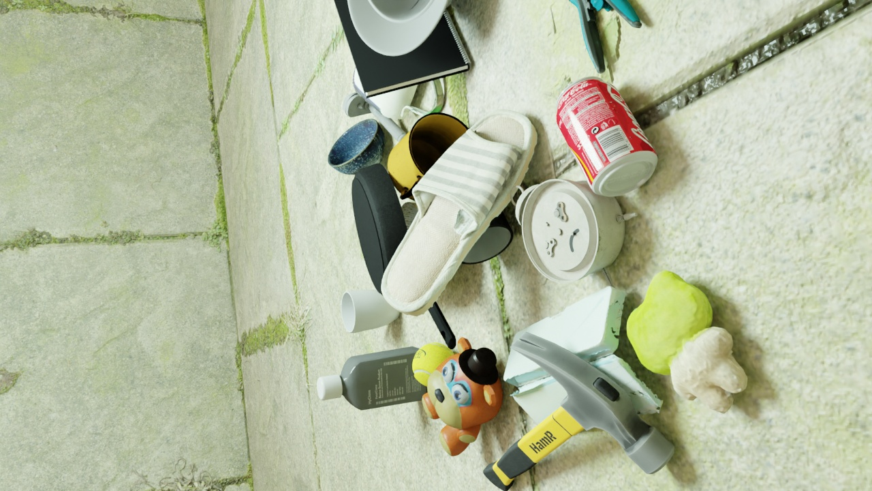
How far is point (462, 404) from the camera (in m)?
0.786
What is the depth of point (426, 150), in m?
0.810
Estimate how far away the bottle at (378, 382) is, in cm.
100.3
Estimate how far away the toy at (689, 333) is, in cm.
52.7
